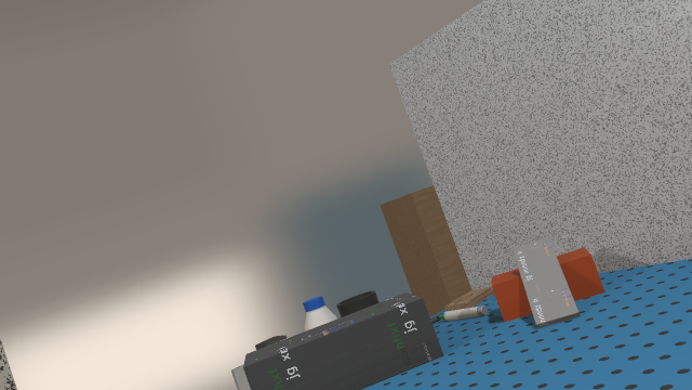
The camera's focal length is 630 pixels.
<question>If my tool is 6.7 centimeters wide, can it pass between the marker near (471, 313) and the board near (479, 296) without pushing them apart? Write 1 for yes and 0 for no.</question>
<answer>0</answer>
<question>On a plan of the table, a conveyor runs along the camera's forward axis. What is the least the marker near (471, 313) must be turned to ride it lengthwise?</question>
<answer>41 deg</answer>
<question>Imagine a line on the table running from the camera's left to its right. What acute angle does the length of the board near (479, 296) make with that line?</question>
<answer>45 deg</answer>
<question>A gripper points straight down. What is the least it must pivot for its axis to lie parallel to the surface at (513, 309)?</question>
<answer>0 deg</answer>
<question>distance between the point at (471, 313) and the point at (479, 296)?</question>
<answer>10.8 centimeters</answer>
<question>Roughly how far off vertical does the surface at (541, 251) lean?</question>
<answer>58 deg</answer>
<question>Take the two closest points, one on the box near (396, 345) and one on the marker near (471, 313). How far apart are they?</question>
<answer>9.9 centimeters</answer>
